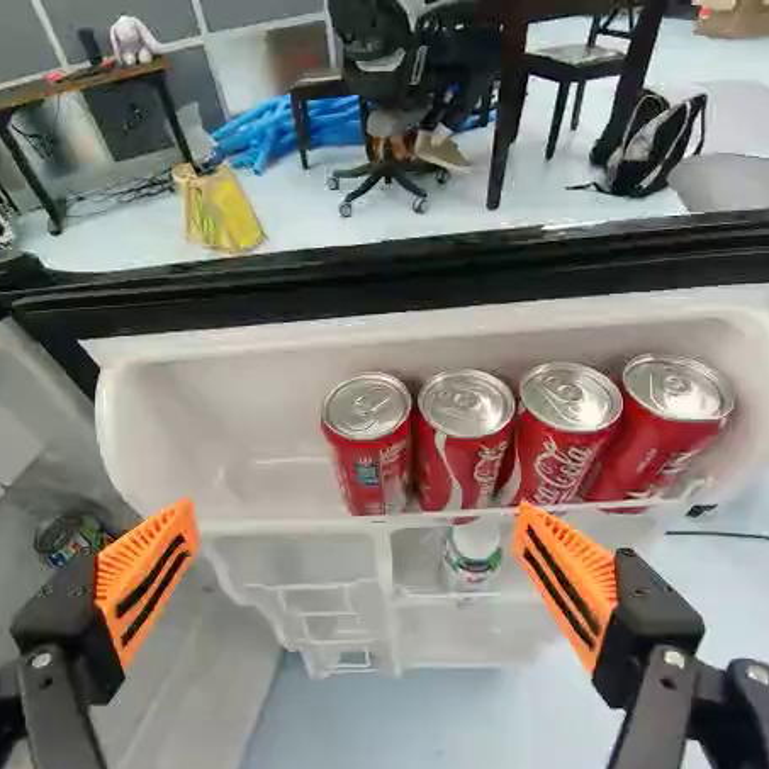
Find the true width of the end can. Round it. Around 2 inches, I'd say.
Can you tell how far the door rack is from the camera? Round it. Maybe 13 inches.
How long is the end can at its longest point? Round it. 4 inches end to end.
Camera distance of the end can? Round it. Estimated at 9 inches.
